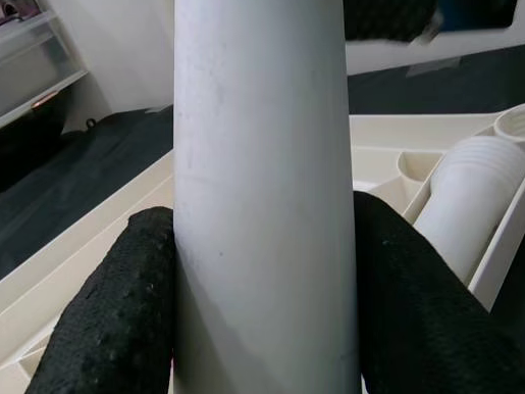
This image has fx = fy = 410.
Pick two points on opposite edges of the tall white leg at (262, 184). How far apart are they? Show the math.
Real span ≈ 3.5 cm
Endpoints: (175, 184), (351, 184)
Span in the image = 351 - 175 = 176 px
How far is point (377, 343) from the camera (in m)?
0.071
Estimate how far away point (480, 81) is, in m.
0.418
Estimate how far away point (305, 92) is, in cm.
7.6
